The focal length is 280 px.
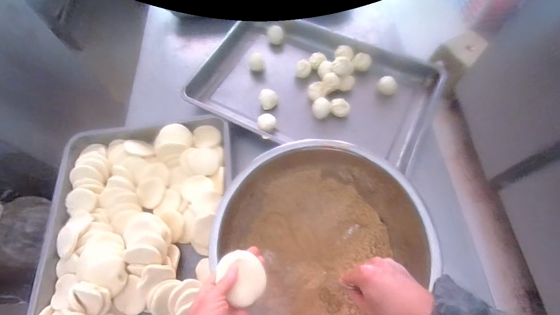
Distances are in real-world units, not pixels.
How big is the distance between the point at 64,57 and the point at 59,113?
26.3 centimetres

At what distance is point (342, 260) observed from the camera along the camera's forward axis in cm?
56.6

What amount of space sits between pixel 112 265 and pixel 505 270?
168.2 cm

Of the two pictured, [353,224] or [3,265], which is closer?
[353,224]

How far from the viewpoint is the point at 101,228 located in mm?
603

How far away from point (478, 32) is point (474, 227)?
1.069 m

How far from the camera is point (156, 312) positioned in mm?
516

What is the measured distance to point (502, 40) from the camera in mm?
1206

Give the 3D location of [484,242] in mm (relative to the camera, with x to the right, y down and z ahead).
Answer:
(1070, 447, 1464)

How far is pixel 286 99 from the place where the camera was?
2.552ft

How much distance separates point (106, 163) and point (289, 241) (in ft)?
1.570

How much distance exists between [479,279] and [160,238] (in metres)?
0.652

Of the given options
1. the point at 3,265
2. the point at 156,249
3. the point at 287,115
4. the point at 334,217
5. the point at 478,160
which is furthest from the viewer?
the point at 478,160

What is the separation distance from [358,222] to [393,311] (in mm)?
260

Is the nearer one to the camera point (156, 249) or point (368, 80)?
point (156, 249)

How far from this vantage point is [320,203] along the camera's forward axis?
639mm

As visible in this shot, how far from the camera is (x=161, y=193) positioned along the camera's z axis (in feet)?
2.109

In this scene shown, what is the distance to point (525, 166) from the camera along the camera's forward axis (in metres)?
1.268

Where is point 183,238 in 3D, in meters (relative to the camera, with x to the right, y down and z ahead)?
(-0.210, 0.177, 0.607)

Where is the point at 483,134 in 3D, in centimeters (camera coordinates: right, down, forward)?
(101.2, -11.4, 138.8)

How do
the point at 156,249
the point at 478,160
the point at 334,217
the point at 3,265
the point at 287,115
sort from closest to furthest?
1. the point at 156,249
2. the point at 334,217
3. the point at 287,115
4. the point at 3,265
5. the point at 478,160

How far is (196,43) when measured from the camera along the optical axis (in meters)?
0.890

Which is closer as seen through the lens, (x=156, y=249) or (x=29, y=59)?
(x=156, y=249)
